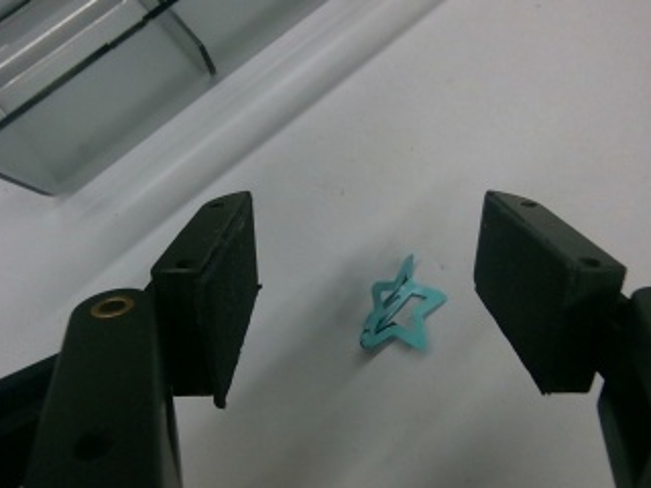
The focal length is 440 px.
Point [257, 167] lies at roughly 6 in from the camera.
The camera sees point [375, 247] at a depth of 5 in.
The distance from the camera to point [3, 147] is 4 in.
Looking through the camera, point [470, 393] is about 5 in away.
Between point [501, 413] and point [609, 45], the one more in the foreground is point [501, 413].
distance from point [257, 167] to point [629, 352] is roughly 4 in
